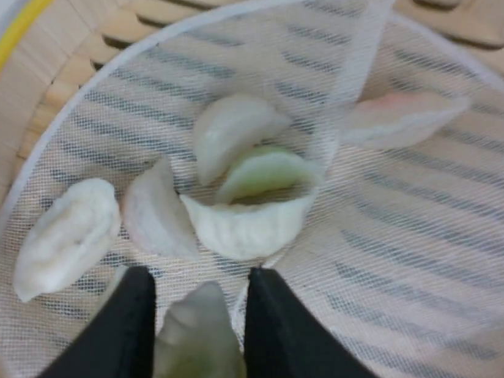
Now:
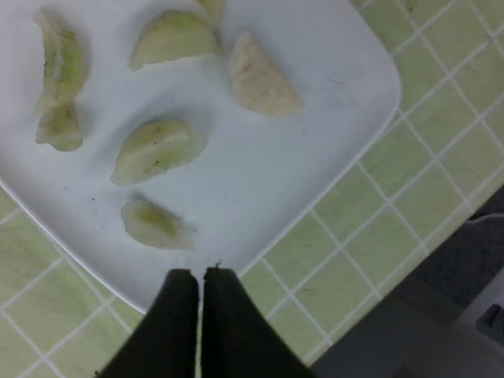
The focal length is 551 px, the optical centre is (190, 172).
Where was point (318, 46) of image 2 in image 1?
out of view
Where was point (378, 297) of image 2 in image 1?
out of view
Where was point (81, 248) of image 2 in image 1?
out of view
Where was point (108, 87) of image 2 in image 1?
out of view
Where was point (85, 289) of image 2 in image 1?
out of view
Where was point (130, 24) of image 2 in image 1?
out of view
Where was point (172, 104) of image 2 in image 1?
out of view
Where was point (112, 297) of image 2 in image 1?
out of view
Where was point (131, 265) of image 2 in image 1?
out of view
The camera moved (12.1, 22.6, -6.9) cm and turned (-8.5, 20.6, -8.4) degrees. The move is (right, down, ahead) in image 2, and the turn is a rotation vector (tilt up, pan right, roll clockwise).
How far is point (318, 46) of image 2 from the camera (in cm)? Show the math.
In image 1: out of view, so can't triangulate
Depth by eye ≈ 37.1 cm
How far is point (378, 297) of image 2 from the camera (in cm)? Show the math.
In image 1: out of view, so can't triangulate
Depth by eye ≈ 38.5 cm
